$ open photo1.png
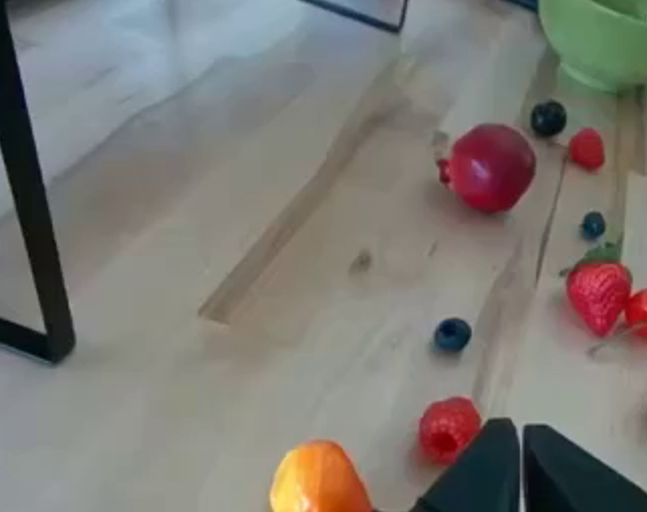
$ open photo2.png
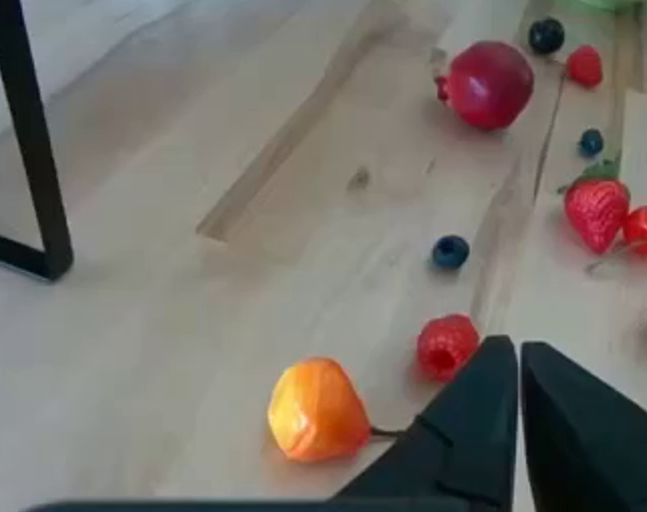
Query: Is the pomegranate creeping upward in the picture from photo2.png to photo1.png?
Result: no
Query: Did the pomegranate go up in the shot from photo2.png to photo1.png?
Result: no
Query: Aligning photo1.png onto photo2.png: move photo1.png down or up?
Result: up
